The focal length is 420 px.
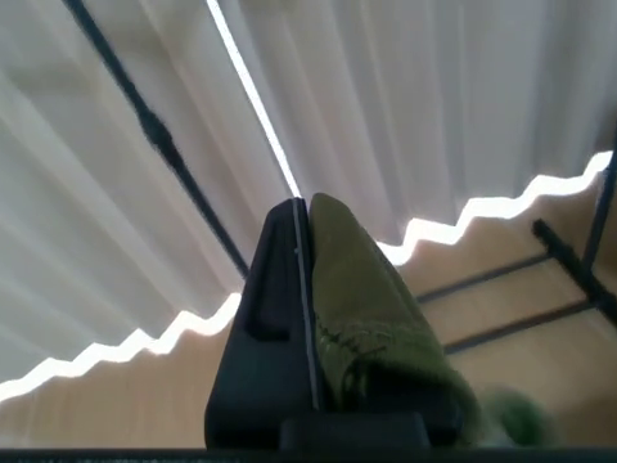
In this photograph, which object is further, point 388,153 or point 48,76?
point 388,153

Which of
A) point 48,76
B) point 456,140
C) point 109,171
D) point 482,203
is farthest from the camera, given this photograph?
point 482,203

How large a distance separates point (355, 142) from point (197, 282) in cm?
62.0

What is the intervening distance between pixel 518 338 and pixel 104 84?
108.7 centimetres

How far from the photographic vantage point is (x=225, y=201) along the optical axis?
105.6 cm

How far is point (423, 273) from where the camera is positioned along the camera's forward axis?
1251 millimetres

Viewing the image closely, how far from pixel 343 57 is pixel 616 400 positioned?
35.99 inches

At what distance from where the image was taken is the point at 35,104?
765 mm

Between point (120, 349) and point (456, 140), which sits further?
point (120, 349)

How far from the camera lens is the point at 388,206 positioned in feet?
3.801

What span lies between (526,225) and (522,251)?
89 mm

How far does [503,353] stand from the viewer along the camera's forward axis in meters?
1.057

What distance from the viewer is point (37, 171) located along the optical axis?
89.3 centimetres

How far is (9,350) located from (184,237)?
751 millimetres

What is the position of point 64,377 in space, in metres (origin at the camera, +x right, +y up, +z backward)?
(-0.840, -0.503, -1.388)

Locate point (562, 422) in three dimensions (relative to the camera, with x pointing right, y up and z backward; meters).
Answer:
(0.537, -0.407, -0.940)

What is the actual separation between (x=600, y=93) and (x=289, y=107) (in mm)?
775

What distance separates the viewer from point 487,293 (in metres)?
1.160

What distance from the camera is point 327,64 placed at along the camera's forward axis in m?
0.853

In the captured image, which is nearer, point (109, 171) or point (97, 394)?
point (109, 171)

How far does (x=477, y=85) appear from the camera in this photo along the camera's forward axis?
3.254 ft

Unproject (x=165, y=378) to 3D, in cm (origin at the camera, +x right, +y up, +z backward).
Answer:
(-44.7, -45.7, -128.0)

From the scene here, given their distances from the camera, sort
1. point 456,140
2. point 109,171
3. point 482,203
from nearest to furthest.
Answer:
1. point 109,171
2. point 456,140
3. point 482,203
